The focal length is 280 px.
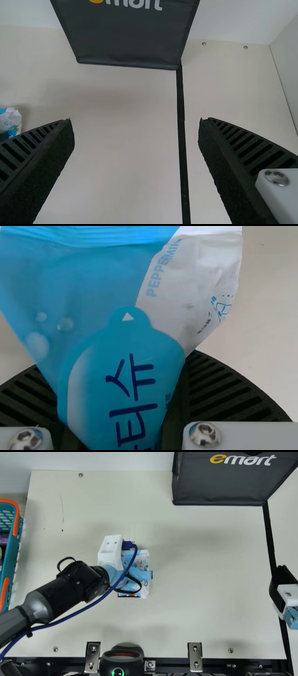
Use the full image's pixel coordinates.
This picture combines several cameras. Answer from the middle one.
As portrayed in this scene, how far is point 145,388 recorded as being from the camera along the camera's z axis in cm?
8.2

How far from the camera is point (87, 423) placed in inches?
3.11

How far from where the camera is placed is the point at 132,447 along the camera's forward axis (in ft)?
0.28

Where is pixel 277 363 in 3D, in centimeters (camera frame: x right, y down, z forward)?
(9.0, 1.8, 19.3)

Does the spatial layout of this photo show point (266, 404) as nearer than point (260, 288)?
Yes

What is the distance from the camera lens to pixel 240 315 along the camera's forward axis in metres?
0.18

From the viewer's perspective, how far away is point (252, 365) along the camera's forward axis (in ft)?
0.61

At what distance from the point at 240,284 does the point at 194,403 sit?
0.360 feet

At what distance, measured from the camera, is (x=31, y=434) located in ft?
0.23

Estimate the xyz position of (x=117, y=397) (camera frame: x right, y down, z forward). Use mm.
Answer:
(-9, 17, 80)

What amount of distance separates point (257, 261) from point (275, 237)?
0.02 metres

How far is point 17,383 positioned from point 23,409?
0.01 meters

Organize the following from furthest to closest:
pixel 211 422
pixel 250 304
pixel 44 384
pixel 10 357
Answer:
pixel 250 304, pixel 10 357, pixel 44 384, pixel 211 422

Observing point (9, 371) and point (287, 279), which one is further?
point (287, 279)

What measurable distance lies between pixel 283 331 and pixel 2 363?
6.90 inches

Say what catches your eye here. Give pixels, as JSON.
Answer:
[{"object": "wet wipes pack", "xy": [115, 269]}]

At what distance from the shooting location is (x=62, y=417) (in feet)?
0.26

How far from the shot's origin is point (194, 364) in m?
0.11
